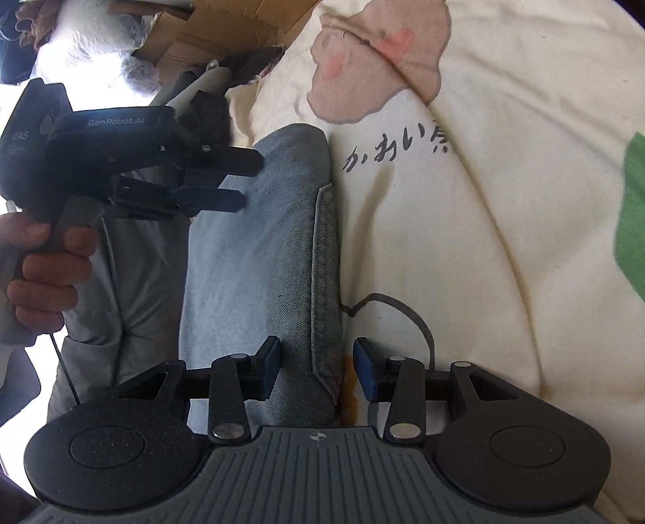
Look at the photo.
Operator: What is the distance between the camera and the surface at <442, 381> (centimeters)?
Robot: 8 centimeters
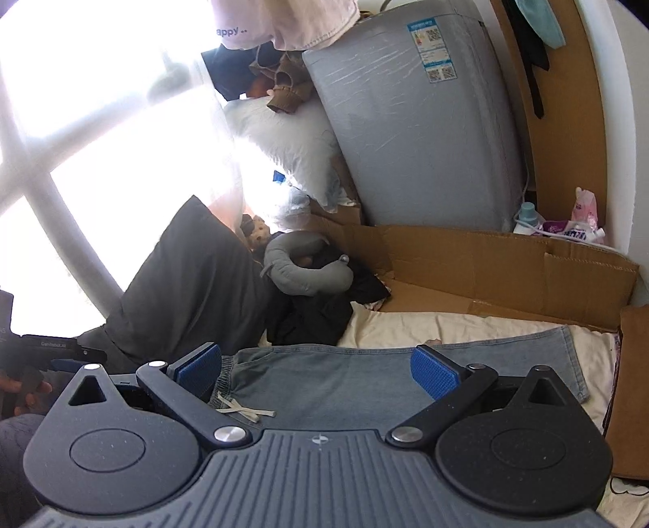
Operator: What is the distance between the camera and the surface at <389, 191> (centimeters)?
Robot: 83 centimeters
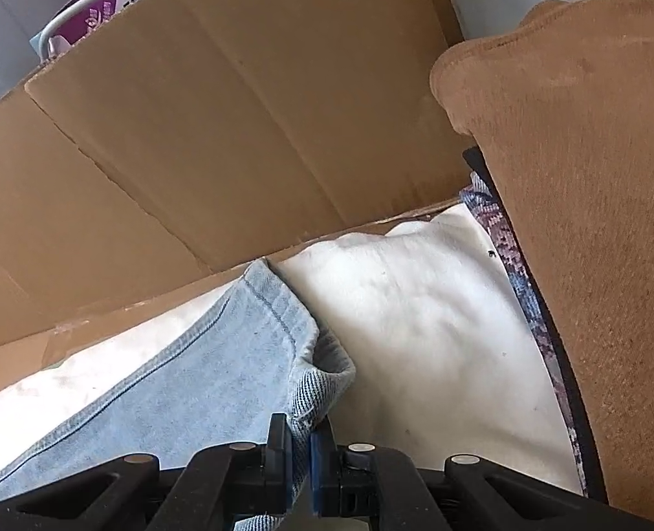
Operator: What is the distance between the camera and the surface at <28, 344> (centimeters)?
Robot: 46 centimeters
